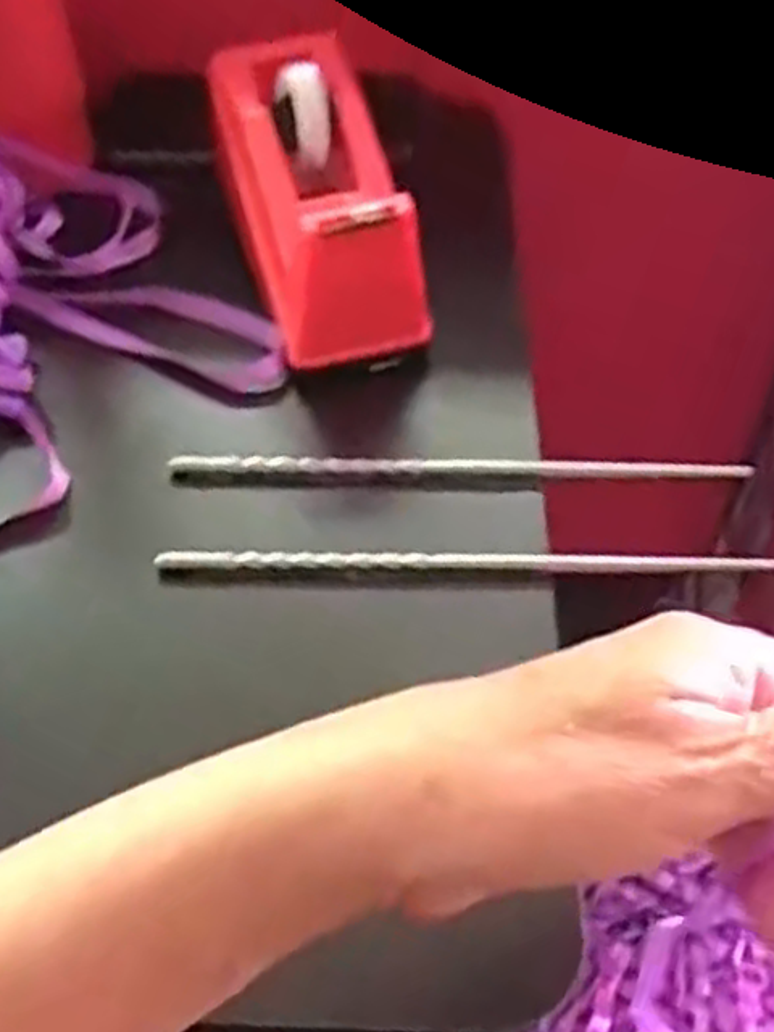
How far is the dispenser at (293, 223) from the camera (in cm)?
46.5
